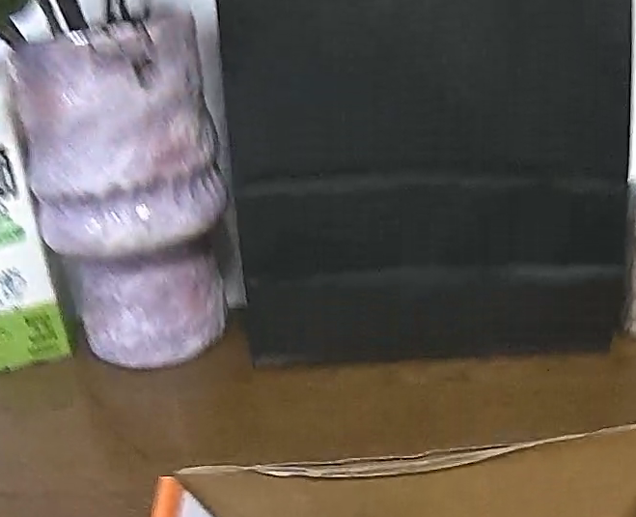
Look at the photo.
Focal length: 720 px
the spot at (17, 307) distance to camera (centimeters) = 52.2
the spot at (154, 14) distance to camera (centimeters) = 44.2
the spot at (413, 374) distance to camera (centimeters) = 48.7
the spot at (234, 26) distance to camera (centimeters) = 43.0
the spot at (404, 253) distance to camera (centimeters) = 47.8
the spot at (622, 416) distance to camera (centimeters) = 42.7
